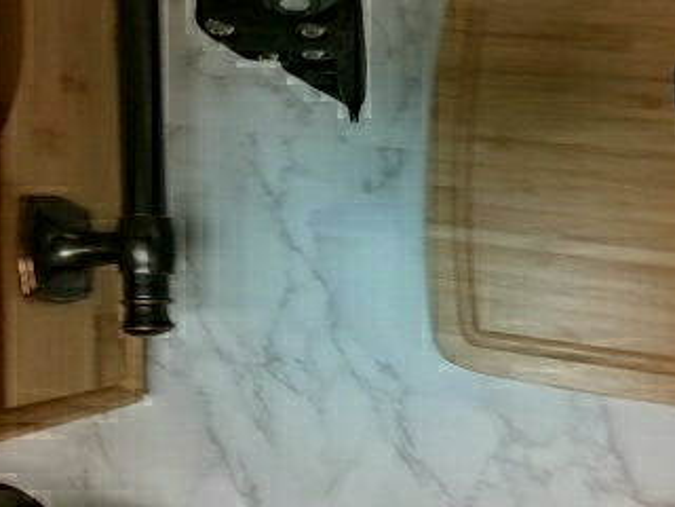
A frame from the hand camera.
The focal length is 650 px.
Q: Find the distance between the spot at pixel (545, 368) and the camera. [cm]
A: 34.2 centimetres
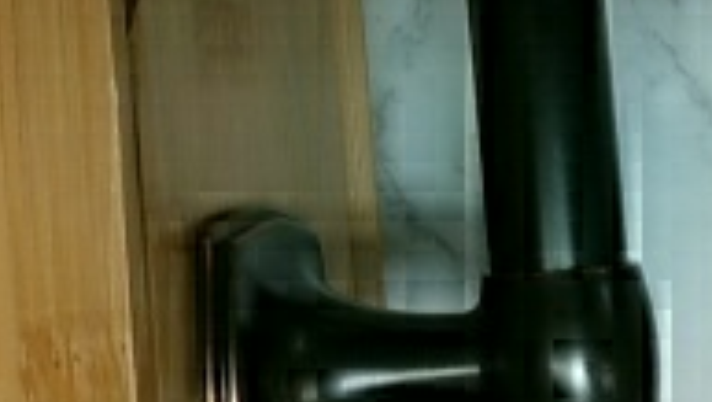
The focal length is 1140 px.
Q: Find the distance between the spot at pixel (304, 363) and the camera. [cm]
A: 16.5 centimetres
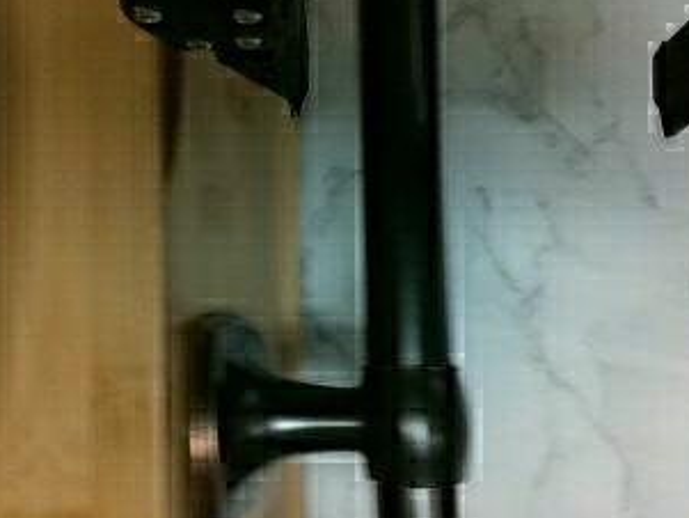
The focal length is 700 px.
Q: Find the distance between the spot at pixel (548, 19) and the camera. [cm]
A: 26.0 centimetres
